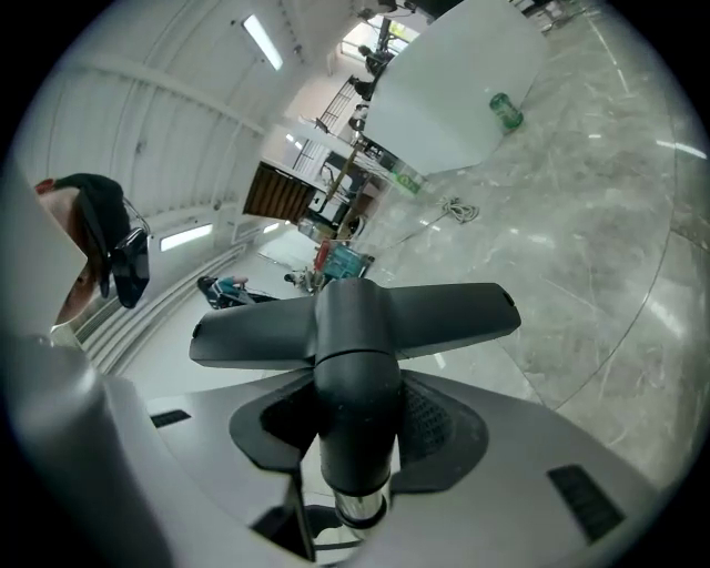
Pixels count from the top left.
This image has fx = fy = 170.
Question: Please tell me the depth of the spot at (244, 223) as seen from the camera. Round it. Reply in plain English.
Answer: The distance between the lens and the spot at (244, 223) is 12 feet.

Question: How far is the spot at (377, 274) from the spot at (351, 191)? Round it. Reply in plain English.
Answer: A straight line from the spot at (377, 274) to the spot at (351, 191) would be 10 feet long.

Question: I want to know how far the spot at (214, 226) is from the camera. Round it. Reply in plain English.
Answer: Measured from the camera, the spot at (214, 226) is 9 feet away.

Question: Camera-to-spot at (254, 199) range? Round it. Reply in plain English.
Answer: The distance between the camera and the spot at (254, 199) comes out to 11 feet.

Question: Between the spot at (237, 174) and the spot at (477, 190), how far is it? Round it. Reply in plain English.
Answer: As the crow flies, the spot at (477, 190) to the spot at (237, 174) is 13 feet.

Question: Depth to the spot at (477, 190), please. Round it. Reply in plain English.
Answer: The distance between the camera and the spot at (477, 190) comes out to 2 feet.

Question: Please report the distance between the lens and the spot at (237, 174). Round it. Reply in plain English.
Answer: The distance between the camera and the spot at (237, 174) comes out to 9 feet.

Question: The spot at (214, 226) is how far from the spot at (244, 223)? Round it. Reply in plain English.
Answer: Measured point to point, the spot at (244, 223) and the spot at (214, 226) are 3 feet apart.

